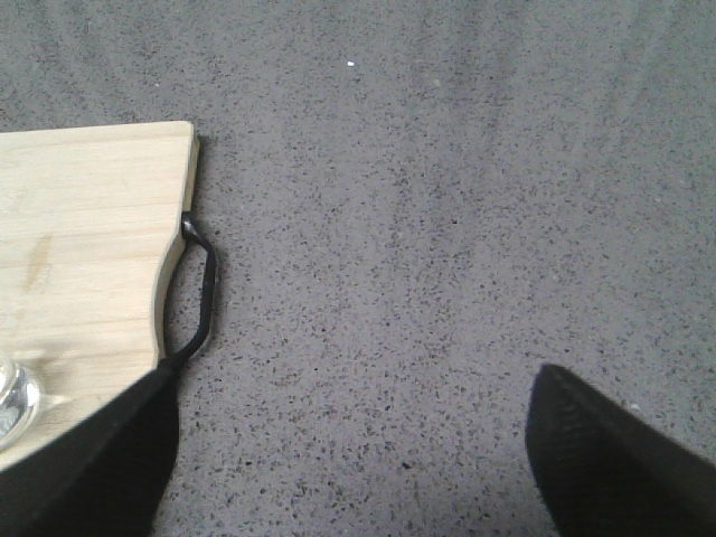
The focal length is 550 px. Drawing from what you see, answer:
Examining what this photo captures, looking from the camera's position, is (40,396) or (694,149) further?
(694,149)

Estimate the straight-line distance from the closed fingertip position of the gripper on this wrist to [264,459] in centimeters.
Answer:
15.6

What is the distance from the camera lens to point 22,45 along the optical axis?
46.7cm

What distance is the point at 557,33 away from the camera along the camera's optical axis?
462 mm

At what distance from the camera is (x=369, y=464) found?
0.825 ft

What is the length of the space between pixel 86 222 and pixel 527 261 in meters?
0.258

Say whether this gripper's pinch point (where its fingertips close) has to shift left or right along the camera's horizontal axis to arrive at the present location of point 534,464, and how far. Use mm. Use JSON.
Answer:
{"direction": "right", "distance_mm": 33}

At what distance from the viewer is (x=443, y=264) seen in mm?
319

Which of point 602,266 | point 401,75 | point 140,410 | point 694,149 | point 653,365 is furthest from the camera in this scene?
point 401,75

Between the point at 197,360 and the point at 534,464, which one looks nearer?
the point at 534,464

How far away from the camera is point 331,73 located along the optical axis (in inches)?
17.11

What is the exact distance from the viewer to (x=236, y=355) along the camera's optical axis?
286 mm

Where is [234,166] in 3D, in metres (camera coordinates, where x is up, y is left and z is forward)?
(0.062, 0.087, 0.373)

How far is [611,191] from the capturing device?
13.83 inches

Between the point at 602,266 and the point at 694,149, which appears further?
the point at 694,149

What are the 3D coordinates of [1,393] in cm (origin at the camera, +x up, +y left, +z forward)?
(-6.3, 16.6, 25.4)

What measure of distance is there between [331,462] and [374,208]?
15.8cm

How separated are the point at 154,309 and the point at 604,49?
0.394 metres

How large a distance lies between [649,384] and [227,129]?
1.019ft

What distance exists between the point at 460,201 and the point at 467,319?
0.086 meters

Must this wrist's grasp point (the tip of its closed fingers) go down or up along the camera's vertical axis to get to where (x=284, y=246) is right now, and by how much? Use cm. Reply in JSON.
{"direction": "up", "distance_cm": 3.8}

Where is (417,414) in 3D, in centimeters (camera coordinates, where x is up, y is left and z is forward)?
(-7.6, -2.7, 26.5)

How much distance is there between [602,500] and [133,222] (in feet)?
0.975

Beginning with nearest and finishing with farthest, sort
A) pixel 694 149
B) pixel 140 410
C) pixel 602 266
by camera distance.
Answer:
pixel 140 410
pixel 602 266
pixel 694 149

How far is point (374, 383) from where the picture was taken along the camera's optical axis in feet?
0.903

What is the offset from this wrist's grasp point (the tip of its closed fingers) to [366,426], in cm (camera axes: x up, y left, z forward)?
(-4.9, -0.1, 14.5)

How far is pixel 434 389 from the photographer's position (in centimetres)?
27.3
